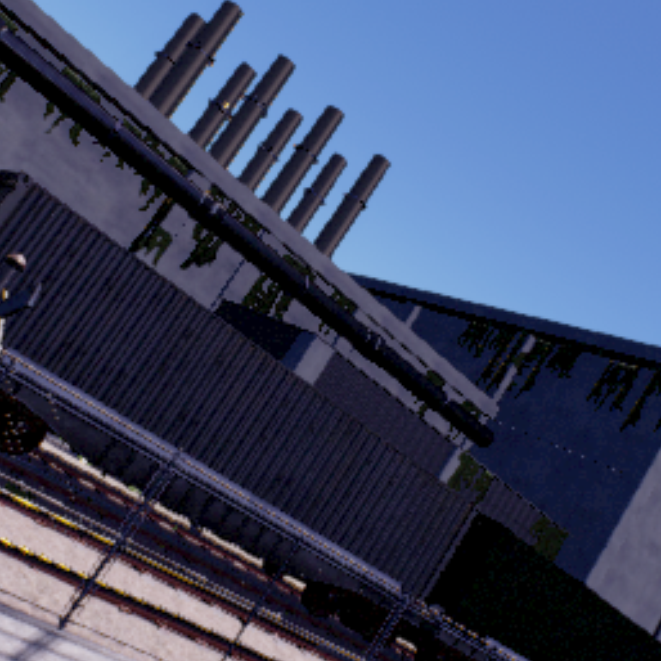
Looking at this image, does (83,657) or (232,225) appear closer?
(83,657)

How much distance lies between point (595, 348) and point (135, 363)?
30.0 metres

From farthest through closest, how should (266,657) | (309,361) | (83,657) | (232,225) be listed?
(232,225) > (309,361) > (266,657) > (83,657)

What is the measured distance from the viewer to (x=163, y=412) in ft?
48.6

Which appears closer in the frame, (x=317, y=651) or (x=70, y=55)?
(x=317, y=651)

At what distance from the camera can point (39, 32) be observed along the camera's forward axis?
28.0 m

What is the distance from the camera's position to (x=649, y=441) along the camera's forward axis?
35270mm

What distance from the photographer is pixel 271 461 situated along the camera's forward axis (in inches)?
636

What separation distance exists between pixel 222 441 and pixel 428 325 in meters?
36.3

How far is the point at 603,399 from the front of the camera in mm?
38594

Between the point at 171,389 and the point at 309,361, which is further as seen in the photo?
the point at 309,361

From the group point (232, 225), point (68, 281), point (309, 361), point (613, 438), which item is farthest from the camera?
point (613, 438)

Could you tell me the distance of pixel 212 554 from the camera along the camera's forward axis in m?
18.0

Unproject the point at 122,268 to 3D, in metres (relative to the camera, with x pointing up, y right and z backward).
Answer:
(1.06, -3.52, -13.92)

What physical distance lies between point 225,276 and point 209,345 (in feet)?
63.5

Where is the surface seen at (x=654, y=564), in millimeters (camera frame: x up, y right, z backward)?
(-10414, 14477, -36903)

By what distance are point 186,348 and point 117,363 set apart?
1.28 meters

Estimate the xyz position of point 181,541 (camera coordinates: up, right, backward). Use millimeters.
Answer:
(-4400, -3112, -17258)

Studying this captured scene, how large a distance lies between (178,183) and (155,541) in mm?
18394

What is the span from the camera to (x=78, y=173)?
100 ft

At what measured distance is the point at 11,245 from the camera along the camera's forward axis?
12.9m

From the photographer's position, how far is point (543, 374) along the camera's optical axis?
138ft

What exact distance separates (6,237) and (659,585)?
3414 cm
